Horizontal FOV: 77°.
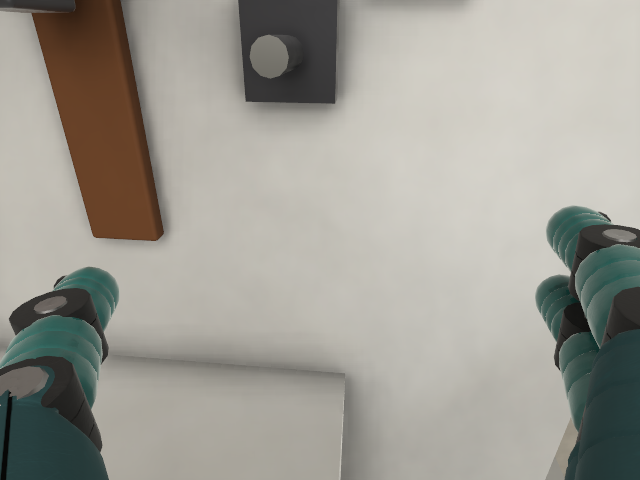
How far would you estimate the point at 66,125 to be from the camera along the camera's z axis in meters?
0.268

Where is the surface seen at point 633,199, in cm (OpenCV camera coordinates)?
(20.6, -2.7, 26.6)

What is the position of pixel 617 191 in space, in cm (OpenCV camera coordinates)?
(19.5, -3.2, 26.5)

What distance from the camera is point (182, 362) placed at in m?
0.372

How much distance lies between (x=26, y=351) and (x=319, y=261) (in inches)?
9.19

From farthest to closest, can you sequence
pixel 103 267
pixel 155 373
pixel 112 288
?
pixel 155 373
pixel 103 267
pixel 112 288

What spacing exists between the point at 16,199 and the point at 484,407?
0.427 m

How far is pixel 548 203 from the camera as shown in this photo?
10.75 inches

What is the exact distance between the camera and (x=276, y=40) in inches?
7.07

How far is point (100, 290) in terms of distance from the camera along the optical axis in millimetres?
119

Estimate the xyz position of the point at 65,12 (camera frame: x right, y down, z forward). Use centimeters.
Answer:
(-13.6, -12.1, 21.6)

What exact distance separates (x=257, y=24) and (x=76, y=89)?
0.127 metres

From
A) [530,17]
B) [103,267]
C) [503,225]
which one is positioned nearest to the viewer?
[530,17]

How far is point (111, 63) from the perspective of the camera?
24.7 centimetres

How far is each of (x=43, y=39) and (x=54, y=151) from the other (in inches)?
3.09

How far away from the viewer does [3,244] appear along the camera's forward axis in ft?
1.099

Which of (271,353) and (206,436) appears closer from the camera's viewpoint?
(206,436)

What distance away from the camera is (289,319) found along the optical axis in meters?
0.340

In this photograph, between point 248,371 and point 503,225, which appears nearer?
point 503,225

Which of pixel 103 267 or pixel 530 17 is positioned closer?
pixel 530 17

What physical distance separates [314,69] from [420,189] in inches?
4.19

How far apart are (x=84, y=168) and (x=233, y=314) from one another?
0.517 ft

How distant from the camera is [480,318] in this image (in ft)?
1.050
